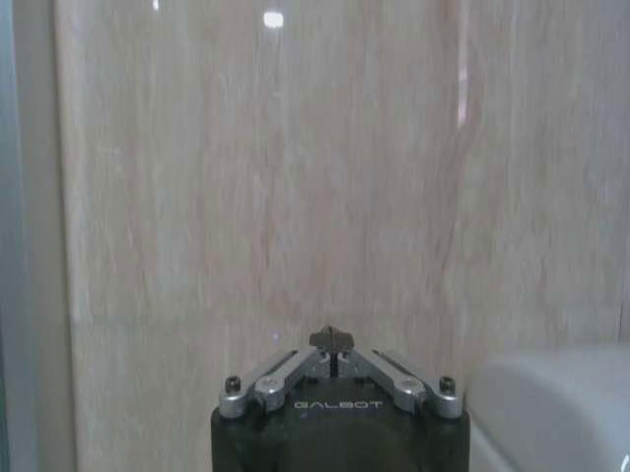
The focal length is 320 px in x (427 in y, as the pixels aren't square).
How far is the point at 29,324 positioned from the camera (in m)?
0.270

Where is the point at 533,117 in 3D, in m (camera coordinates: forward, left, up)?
(0.323, -0.221, 0.095)

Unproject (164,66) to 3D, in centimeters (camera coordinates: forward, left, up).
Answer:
(28.4, 13.8, 11.7)

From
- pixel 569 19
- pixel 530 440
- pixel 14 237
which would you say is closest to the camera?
pixel 530 440

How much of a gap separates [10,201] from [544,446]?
41.9 centimetres

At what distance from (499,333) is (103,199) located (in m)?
0.400

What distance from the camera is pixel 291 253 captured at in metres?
0.303

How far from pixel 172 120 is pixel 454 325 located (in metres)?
0.312

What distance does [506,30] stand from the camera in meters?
0.314

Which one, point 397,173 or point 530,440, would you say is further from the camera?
point 397,173

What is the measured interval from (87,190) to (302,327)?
0.216m

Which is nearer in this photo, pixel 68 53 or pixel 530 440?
pixel 530 440

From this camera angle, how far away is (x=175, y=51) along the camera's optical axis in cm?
28.4

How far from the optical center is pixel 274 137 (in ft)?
0.971

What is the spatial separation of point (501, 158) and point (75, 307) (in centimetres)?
42.3

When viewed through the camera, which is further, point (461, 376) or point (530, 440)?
point (461, 376)

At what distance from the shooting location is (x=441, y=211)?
12.51 inches

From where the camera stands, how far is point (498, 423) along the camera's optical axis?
0.829 ft

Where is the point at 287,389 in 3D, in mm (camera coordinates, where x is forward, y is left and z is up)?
(128, 12, -45)

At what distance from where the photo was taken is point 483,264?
0.327 m

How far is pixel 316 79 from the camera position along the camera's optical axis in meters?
0.297

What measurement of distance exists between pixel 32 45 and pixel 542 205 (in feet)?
1.602

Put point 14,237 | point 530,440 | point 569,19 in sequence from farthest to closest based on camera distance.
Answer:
point 569,19 > point 14,237 > point 530,440
